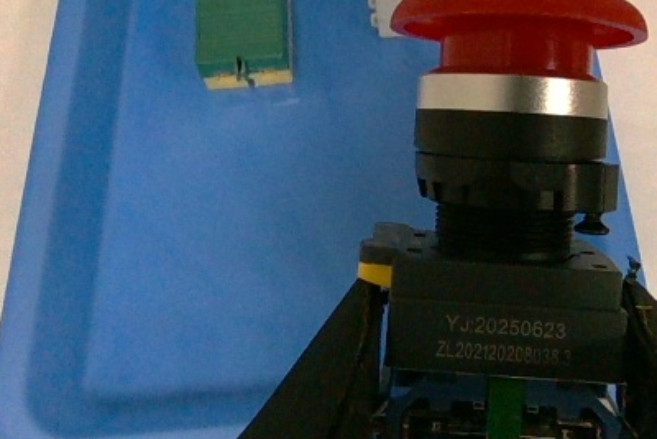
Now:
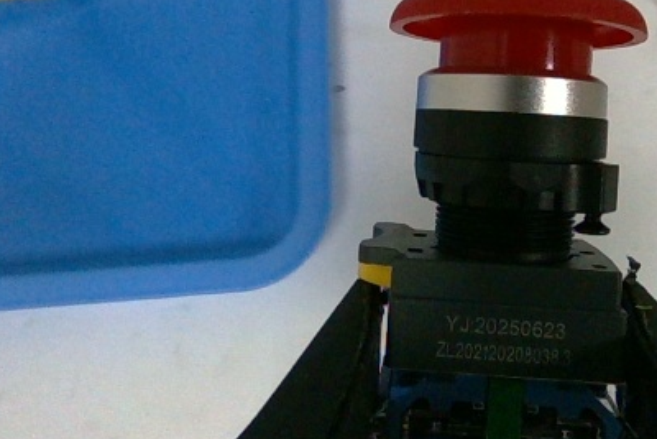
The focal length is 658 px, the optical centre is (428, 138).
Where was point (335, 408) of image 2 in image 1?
on the gripper
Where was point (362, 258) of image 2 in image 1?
on the gripper
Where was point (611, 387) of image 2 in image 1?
on the gripper
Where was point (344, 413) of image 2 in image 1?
on the gripper
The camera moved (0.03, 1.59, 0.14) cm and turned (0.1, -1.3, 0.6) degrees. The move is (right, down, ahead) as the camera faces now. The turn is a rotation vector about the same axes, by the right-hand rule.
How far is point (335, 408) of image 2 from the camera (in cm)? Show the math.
In image 1: it moves with the camera, so can't triangulate
Depth by eye ≈ 7.0 cm
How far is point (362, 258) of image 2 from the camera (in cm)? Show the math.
In image 1: it moves with the camera, so can't triangulate
Depth by eye ≈ 9.0 cm
